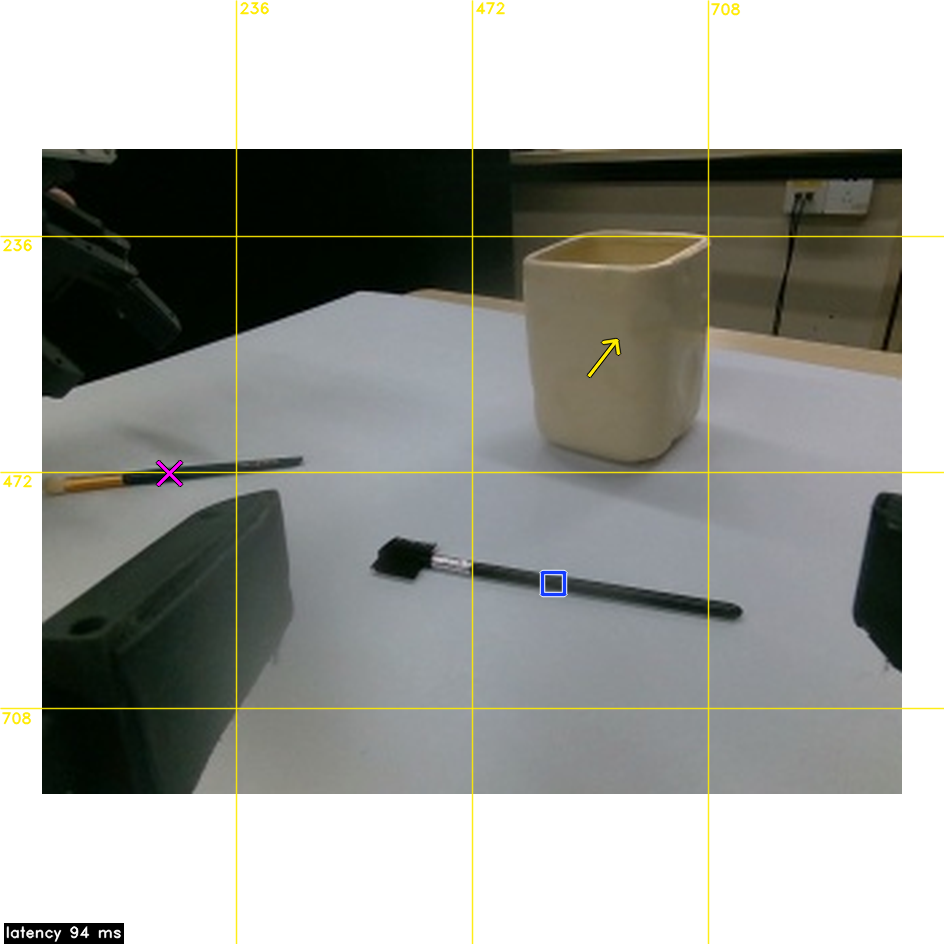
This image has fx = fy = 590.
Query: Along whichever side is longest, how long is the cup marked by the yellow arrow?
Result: 137 mm.
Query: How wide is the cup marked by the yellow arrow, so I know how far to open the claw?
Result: 95 mm.
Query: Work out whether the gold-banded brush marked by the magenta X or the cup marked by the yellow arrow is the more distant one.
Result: The gold-banded brush.
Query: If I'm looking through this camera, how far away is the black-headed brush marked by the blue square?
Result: 251 mm.
